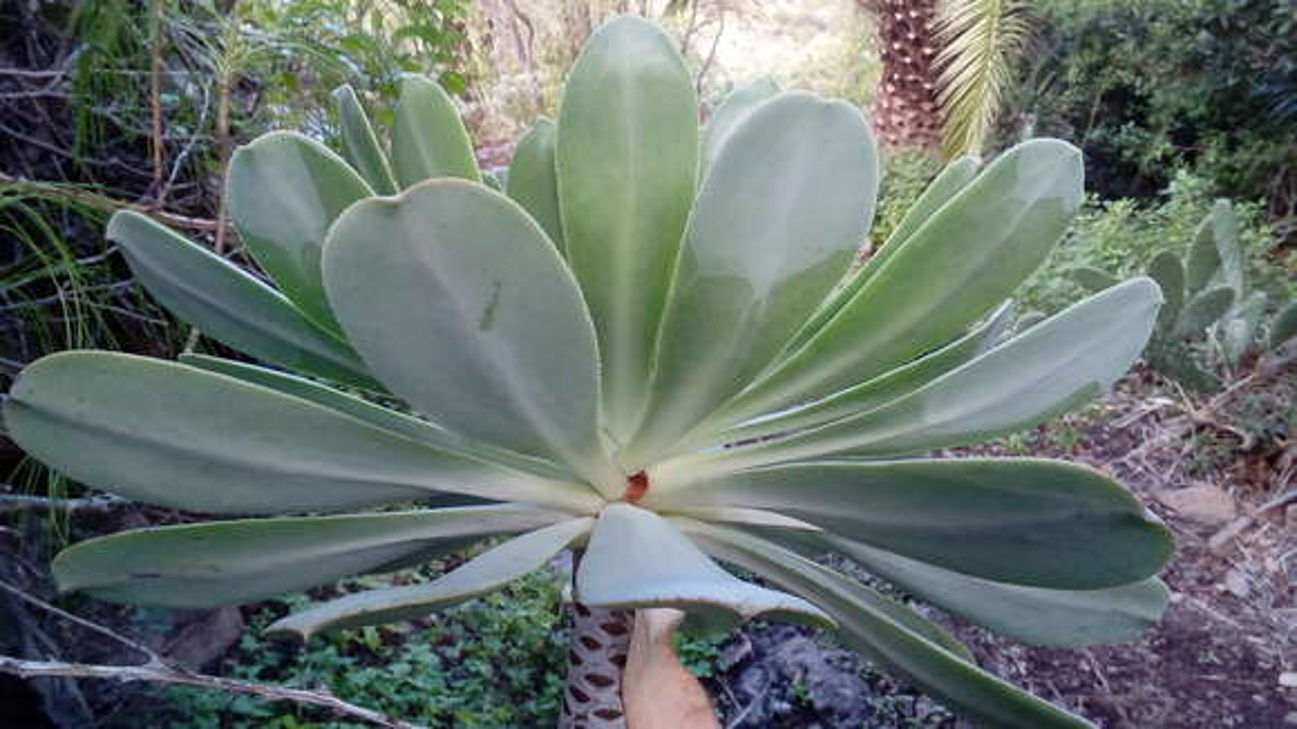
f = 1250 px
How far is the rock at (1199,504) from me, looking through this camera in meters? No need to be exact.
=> 1.9m
